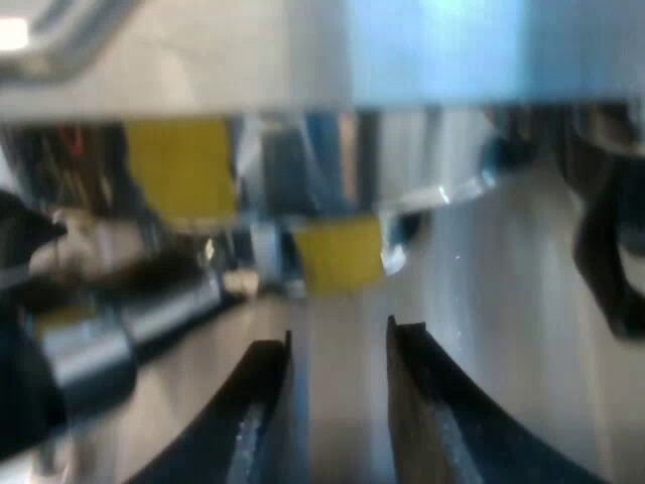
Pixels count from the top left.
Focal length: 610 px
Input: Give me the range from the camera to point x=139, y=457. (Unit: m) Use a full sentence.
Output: From the viewpoint of this photo, point x=139, y=457 is 0.219m away.
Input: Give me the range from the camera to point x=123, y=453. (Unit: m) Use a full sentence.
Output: From the viewpoint of this photo, point x=123, y=453 is 0.219m away.
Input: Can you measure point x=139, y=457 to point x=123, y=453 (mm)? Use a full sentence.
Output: As the crow flies, point x=139, y=457 to point x=123, y=453 is 6mm.
